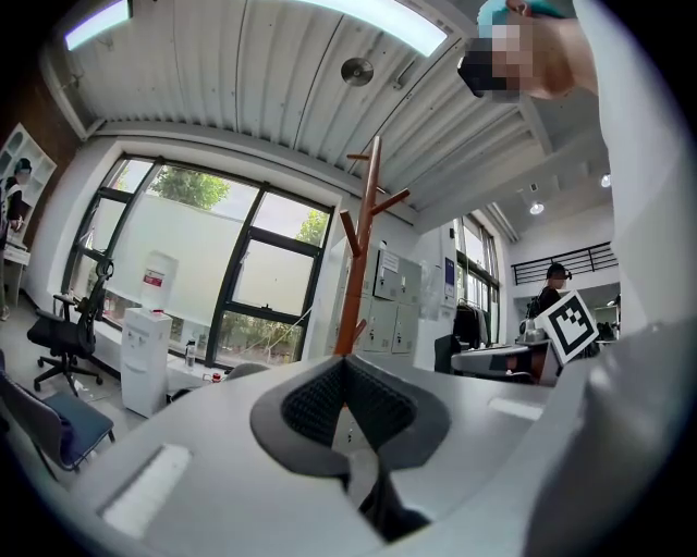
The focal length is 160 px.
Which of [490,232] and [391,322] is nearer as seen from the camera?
[391,322]

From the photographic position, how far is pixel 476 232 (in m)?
4.129

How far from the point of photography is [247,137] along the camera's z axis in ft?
4.609

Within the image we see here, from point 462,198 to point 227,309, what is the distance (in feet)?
9.794

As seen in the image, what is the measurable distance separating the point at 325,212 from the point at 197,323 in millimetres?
2020

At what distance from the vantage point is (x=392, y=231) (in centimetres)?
224.3

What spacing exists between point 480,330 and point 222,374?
12.095ft

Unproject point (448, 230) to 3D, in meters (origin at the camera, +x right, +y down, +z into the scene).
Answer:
(2.009, -0.893, 2.850)

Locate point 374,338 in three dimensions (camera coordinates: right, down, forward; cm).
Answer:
(23.4, 51.9, 128.2)

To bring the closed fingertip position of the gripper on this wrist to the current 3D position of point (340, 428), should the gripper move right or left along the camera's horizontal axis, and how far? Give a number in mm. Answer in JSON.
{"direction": "left", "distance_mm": 40}

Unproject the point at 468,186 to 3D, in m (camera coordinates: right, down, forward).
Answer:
(1.518, -1.099, 1.595)

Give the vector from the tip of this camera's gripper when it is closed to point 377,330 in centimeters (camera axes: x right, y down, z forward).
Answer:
(25.6, 40.0, 119.8)

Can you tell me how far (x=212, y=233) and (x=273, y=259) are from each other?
764mm

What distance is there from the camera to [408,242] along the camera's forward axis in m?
2.352

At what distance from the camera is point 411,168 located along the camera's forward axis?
167.7 cm

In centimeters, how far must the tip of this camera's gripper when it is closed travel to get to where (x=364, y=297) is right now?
120.9

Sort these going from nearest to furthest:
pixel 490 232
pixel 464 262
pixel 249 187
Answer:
pixel 249 187, pixel 464 262, pixel 490 232

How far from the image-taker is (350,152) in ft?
5.384

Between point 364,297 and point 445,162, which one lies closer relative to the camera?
point 364,297

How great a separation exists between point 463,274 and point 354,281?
4.130 metres

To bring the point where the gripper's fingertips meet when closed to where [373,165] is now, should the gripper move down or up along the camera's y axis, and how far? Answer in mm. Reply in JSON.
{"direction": "up", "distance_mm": 338}

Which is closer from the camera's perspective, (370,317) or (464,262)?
(370,317)

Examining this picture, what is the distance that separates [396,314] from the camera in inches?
55.80

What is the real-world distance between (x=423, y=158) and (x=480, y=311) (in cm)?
272.7

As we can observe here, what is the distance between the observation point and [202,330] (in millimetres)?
1326

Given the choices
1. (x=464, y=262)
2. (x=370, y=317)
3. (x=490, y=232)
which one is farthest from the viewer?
(x=490, y=232)

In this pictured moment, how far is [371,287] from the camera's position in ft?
4.425
